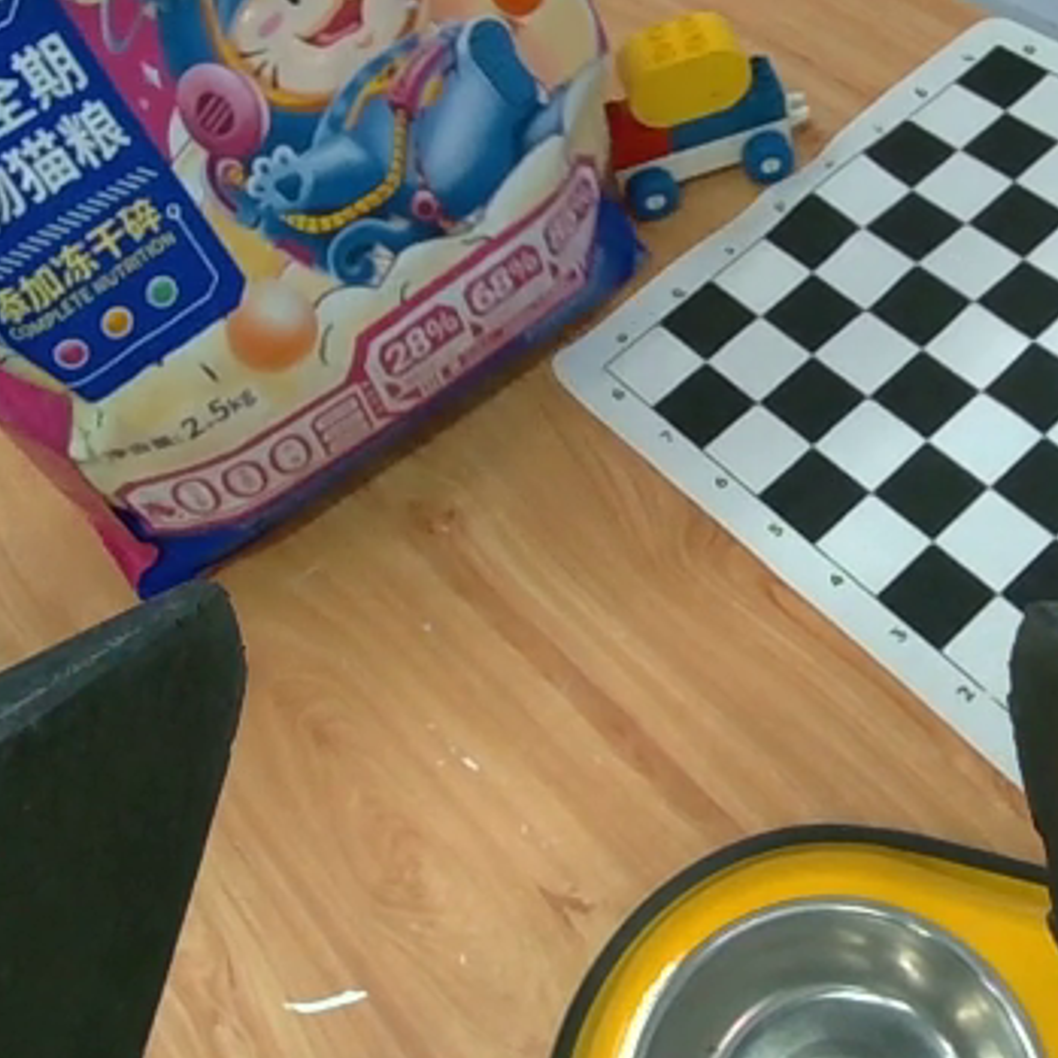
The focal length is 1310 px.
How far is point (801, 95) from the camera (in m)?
0.734
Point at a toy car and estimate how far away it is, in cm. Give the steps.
Location: (707, 113)
Opposite edges: (672, 22), (720, 169)
Apparent size = √((720 − 672)² + (169 − 22)²) = 155 px
Real size ≈ 8.2 cm
Distance from the camera = focal length × real size / apparent size = 1310 × 8.2 / 155 = 69.3 cm
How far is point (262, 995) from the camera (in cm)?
50.8
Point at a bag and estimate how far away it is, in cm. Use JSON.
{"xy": [198, 153], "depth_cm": 48.3}
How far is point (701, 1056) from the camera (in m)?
0.450
